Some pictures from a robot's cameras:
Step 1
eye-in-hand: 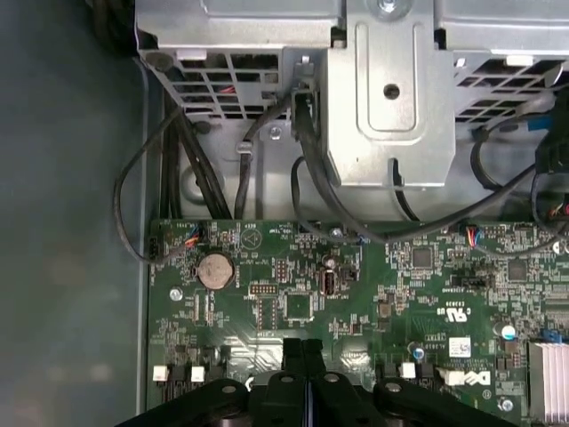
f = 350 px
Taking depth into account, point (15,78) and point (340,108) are 105 millimetres apart.
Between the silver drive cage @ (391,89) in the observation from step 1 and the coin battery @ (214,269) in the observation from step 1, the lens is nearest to the silver drive cage.
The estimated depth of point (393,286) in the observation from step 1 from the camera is 210 millimetres.
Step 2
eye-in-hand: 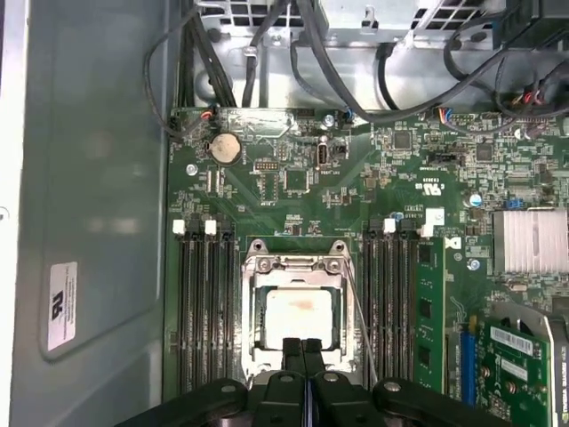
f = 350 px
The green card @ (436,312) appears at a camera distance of 212 millimetres.
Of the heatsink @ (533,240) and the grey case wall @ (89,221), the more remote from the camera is the heatsink.
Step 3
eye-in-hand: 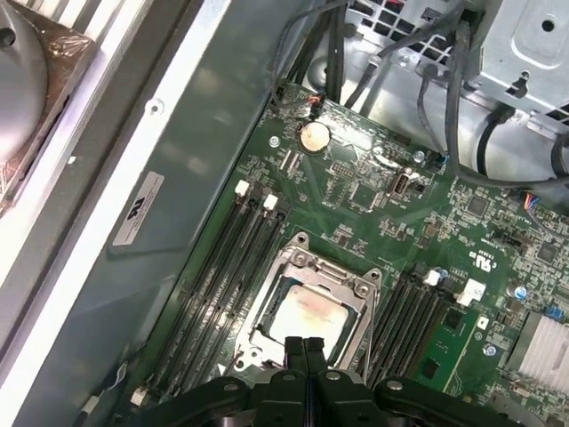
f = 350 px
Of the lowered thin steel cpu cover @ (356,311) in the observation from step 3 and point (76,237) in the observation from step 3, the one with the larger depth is the lowered thin steel cpu cover @ (356,311) in the observation from step 3.
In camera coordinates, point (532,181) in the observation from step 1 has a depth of 209 millimetres.
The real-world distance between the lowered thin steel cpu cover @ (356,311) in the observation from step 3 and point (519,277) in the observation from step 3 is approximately 117 millimetres.
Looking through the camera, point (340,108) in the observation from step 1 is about 132 millimetres away.
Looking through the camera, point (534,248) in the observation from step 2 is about 232 millimetres away.
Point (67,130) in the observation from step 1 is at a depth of 130 millimetres.
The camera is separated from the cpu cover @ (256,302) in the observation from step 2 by 236 millimetres.
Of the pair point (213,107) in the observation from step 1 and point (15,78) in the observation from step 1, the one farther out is point (213,107) in the observation from step 1.
